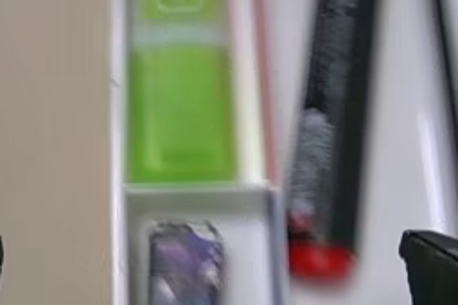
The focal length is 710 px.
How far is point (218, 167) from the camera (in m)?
0.174
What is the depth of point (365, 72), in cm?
17.6
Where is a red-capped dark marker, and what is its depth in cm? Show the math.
Pixel: (324, 201)
Edges: (311, 55), (370, 60)
Size in the image = √((370 − 311)² + (60 − 55)²) = 59 px
Real size ≈ 1.4 cm
Depth = focal length × real size ÷ size in the image = 710 × 1.4 ÷ 59 = 16.8 cm
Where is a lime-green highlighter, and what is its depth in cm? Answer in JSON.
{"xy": [180, 92], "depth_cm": 17.6}
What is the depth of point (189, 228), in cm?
16.8
